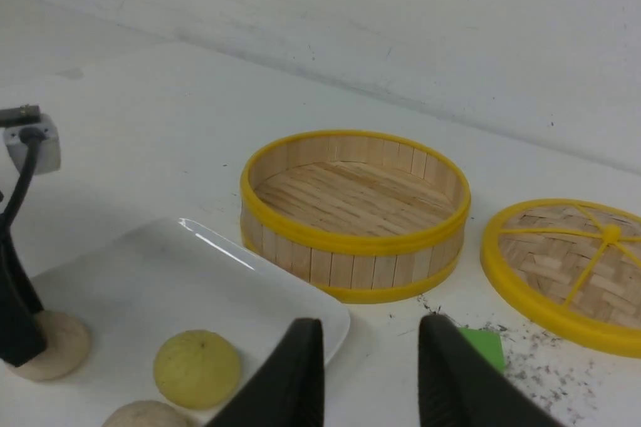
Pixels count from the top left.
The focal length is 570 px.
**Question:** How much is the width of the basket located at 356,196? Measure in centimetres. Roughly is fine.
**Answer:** 21 centimeters

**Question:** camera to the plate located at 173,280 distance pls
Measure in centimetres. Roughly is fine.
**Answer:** 49 centimeters

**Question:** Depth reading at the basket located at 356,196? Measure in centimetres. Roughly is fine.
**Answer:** 59 centimeters

